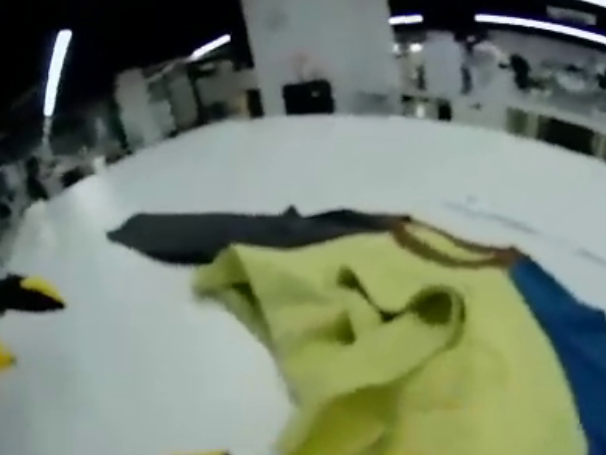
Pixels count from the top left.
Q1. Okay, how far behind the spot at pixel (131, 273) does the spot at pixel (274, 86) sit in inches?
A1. 103.3 in

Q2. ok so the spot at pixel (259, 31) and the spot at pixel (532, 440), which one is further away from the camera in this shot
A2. the spot at pixel (259, 31)

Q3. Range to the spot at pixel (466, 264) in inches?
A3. 10.2 in

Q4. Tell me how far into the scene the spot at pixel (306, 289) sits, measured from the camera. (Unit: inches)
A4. 8.7 in

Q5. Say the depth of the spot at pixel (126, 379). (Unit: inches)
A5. 8.0 in

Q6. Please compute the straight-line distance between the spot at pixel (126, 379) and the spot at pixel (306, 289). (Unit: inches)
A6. 6.1 in

